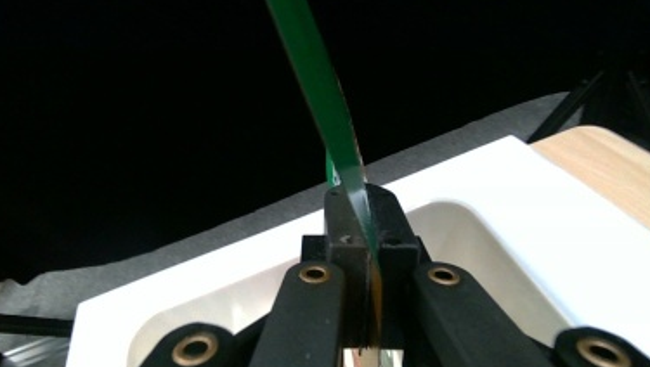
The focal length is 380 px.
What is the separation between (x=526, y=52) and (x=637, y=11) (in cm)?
30.5

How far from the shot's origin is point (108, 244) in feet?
3.586

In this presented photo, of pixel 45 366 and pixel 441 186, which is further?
pixel 45 366

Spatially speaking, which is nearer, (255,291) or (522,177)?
(255,291)

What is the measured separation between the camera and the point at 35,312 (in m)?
1.291

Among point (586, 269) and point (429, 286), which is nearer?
point (429, 286)

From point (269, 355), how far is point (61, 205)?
45.14 inches

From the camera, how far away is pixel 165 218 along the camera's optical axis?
3.497ft

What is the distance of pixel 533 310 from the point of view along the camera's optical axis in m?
0.213

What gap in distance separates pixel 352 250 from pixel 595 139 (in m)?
0.474

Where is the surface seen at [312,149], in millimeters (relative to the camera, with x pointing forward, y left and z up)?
(1013, 33, 91)

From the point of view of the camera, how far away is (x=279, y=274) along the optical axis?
9.93 inches

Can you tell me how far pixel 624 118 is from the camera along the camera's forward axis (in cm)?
123.5

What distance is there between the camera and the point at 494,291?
249 mm

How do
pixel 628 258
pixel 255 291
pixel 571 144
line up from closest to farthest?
pixel 255 291
pixel 628 258
pixel 571 144

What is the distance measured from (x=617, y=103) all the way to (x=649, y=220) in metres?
1.106

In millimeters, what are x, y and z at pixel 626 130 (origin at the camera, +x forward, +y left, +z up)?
(1258, -1000, 175)

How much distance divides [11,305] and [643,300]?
1.768 m

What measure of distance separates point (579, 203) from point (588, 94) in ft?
3.557

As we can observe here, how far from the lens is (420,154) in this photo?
4.243ft

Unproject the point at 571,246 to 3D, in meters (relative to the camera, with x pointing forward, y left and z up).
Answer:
(0.315, -0.205, -0.053)

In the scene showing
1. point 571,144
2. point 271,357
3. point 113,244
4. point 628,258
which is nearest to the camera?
point 271,357

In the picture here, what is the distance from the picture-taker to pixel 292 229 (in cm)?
39.6
